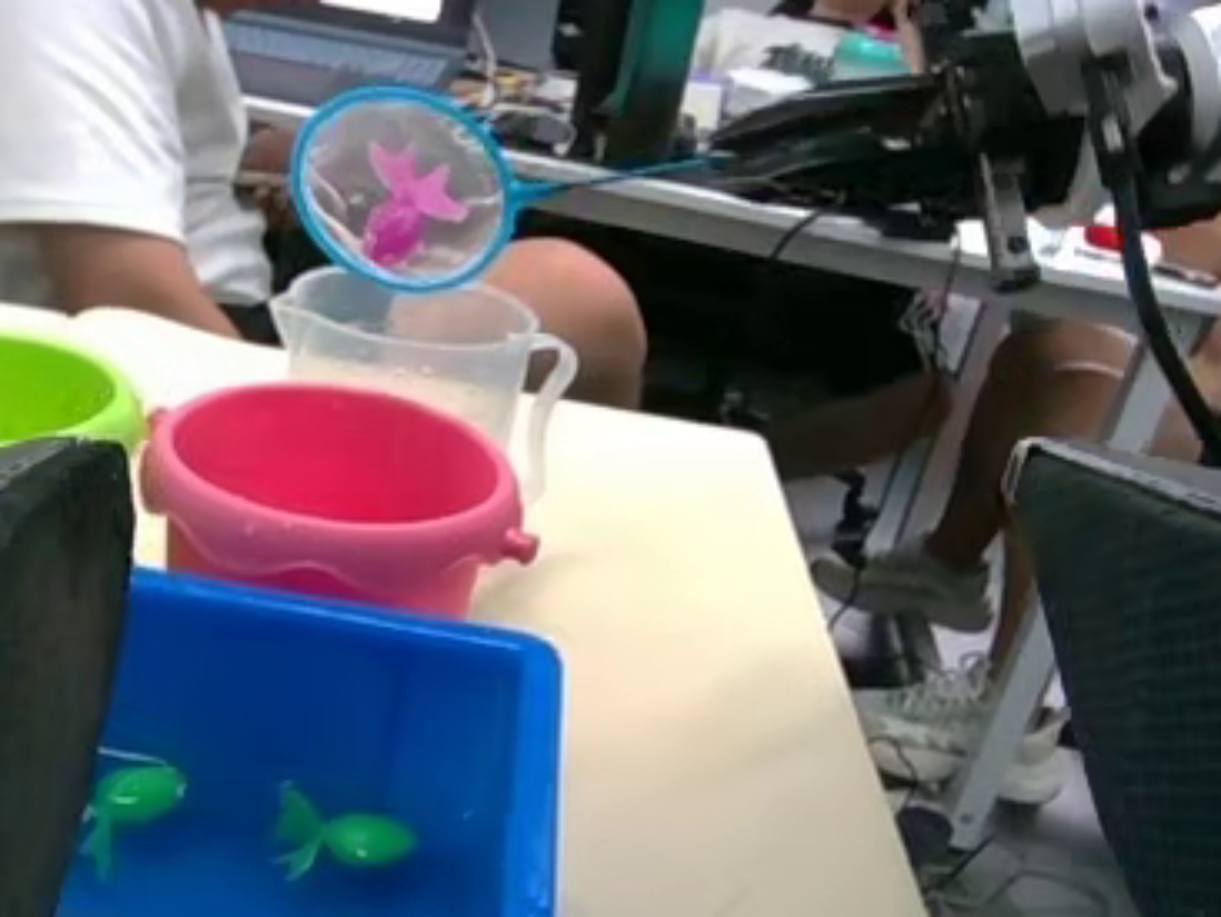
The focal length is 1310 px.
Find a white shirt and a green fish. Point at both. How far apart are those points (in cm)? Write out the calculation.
White shirt: at (11, 61), depth ≈ 88.4 cm
Green fish: at (355, 838), depth ≈ 35.5 cm
Offset in the image plane ≈ 49.7 cm
Depth offset = 88.4 - 35.5 = 52.9 cm
Distance = √(offset in the image plane² + depth offset²) = √(49.7² + 52.9²) = 72.6 cm
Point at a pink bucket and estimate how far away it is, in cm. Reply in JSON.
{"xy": [355, 495], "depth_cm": 48.3}
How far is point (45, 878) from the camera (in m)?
0.079
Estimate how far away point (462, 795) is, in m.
0.358
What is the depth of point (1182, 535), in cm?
7.8
